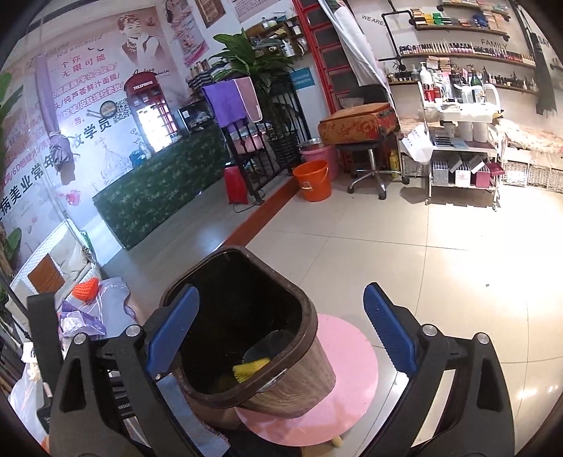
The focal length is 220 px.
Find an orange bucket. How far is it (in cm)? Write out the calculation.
Position in the image: (313, 179)
Edge pixels: (298, 184), (330, 178)
Apparent size = √((330 - 298)² + (184 - 178)²) = 33 px
Actual size ≈ 24.7 cm
Distance = focal length · actual size / apparent size = 220 · 24.7 / 33 = 164.7 cm
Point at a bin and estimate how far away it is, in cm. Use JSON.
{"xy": [299, 380], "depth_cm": 24.8}
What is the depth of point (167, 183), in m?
2.221
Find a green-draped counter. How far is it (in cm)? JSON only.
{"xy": [158, 190], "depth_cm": 214.7}
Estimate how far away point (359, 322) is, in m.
0.765
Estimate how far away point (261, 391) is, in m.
0.178
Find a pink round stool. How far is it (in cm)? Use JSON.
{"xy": [355, 355], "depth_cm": 42.0}
